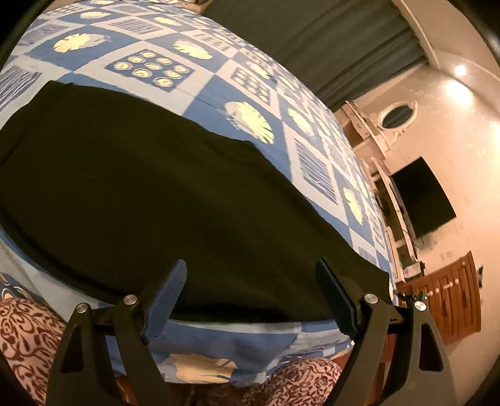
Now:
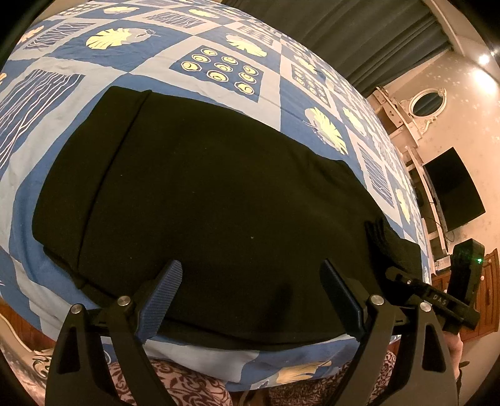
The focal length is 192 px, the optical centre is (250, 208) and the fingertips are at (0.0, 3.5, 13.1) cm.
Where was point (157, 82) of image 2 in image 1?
[89, 78]
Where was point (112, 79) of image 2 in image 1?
[58, 77]
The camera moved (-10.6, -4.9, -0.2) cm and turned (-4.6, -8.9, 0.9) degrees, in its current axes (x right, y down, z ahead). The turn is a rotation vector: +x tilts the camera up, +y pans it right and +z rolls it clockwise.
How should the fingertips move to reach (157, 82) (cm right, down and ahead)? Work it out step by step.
Match in image 1: (89, 78)
Lens distortion: too large to triangulate
Depth ≈ 17.7 cm
Right of the camera ≈ -11.4 cm
Down from the camera ≈ -15.6 cm
From the fingertips = (right, down, depth) - fingertips = (-11.4, -15.6, 17.7) - (0.0, 3.5, 13.1) = (-11.4, -19.1, 4.6) cm
Is that point where the fingertips would close? no
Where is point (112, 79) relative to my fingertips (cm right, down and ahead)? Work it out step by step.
Match in image 1: (58, 77)
Lens distortion: too large to triangulate
Depth ≈ 14.3 cm
Right of the camera ≈ -16.4 cm
Down from the camera ≈ -15.5 cm
From the fingertips = (right, down, depth) - fingertips = (-16.4, -15.5, 14.3) - (0.0, 3.5, 13.1) = (-16.4, -19.0, 1.2) cm
Is that point where the fingertips would close? no
